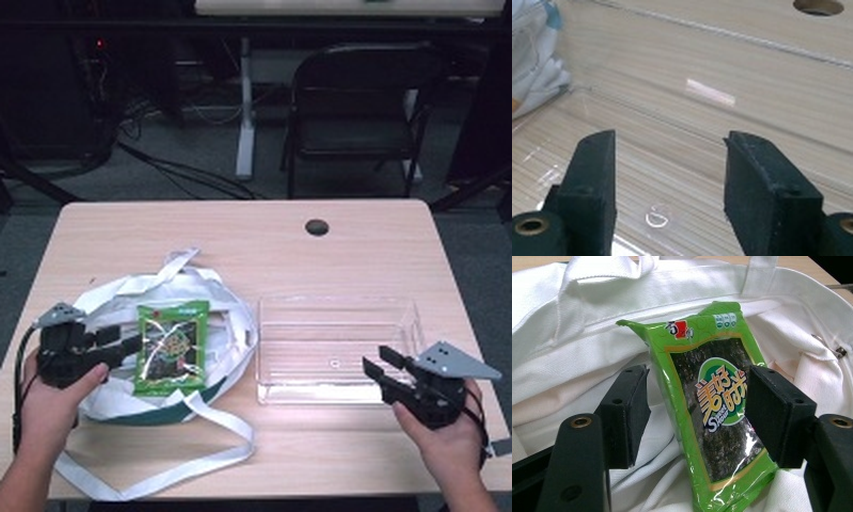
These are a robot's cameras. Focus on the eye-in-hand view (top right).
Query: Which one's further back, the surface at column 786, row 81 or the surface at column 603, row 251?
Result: The surface at column 786, row 81
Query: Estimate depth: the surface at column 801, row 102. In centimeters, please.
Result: 30.3 centimeters
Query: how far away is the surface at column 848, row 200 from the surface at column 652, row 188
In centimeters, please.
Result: 11.2 centimeters
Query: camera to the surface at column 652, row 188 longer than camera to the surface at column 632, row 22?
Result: No
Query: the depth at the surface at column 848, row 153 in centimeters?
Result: 26.3 centimeters
